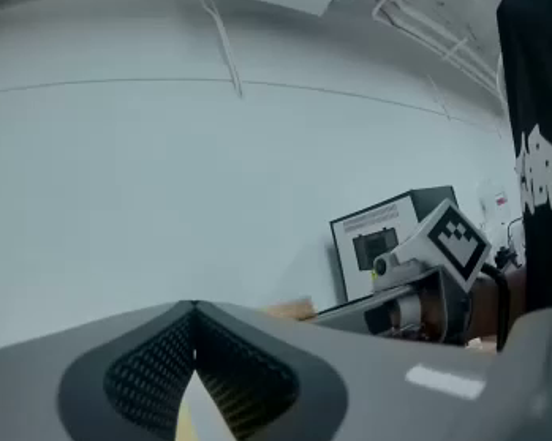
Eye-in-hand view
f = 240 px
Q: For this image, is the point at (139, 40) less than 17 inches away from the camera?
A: No.
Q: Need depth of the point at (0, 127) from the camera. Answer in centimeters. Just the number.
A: 56.1
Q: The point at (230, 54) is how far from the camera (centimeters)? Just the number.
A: 119.2
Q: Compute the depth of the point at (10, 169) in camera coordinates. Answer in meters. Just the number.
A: 0.582
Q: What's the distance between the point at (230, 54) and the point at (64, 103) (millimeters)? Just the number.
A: 990
